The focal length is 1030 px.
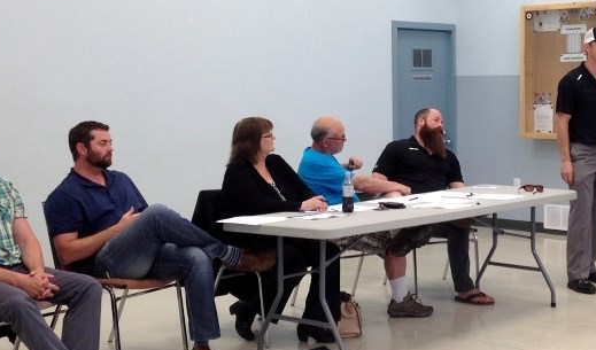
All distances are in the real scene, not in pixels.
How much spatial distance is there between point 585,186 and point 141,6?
3.11 m

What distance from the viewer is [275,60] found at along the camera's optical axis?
25.2 feet

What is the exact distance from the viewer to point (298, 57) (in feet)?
25.7

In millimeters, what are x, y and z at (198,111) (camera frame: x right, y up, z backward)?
(-701, 443, -7227)

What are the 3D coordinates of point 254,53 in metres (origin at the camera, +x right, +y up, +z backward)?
(-0.32, 0.89, -7.53)

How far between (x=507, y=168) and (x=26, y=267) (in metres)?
5.43

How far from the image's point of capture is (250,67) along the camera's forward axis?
7.51 m

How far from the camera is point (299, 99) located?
25.8 feet

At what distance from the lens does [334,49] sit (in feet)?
26.6

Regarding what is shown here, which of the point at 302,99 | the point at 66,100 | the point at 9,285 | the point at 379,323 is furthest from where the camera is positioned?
the point at 302,99

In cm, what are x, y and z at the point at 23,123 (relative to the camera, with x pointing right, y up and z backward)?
(-168, 32, -634)

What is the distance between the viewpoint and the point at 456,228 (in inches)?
232

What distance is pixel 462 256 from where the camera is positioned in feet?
19.6

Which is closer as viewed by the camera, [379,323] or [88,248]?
[88,248]

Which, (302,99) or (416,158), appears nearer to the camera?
(416,158)

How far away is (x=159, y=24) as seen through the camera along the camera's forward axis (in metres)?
6.97

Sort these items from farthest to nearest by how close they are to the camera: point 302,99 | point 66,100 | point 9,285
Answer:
point 302,99
point 66,100
point 9,285

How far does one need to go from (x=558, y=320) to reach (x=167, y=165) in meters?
2.93

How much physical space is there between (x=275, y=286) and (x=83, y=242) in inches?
41.3

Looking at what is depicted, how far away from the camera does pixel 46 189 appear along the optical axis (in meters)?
6.47

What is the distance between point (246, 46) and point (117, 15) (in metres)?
1.08

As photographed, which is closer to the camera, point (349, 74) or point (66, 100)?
point (66, 100)

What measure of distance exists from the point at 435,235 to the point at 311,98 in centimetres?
227
